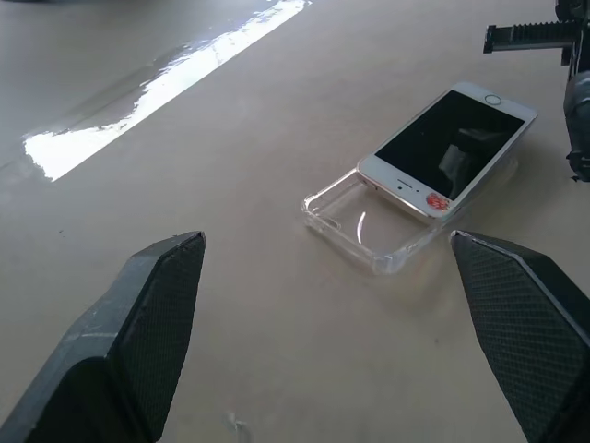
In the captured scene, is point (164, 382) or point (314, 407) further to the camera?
point (314, 407)

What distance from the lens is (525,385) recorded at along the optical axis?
2.73 inches

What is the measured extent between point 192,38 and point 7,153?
0.574 ft

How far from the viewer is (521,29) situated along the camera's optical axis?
0.629 ft

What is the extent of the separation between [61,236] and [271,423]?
0.433ft

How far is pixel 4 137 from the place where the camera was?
22.2cm

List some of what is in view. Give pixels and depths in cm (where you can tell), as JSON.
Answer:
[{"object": "phone", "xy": [449, 148], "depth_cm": 20.5}, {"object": "clear case", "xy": [368, 227]}]

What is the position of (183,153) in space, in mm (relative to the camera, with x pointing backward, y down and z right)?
(-214, -41, -65)

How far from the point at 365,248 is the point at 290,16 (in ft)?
0.886

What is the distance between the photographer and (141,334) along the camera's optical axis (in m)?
0.064

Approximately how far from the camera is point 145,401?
0.210 ft

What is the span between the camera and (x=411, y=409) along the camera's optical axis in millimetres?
124

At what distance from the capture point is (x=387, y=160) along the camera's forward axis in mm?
201

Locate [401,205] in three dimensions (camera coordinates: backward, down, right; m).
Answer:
(-0.188, -0.009, 0.055)

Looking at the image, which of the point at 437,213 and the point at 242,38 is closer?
the point at 437,213

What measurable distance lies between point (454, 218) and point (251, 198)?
10.4 centimetres

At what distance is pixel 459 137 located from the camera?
0.691ft

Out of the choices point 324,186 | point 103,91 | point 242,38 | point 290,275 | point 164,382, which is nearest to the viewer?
point 164,382
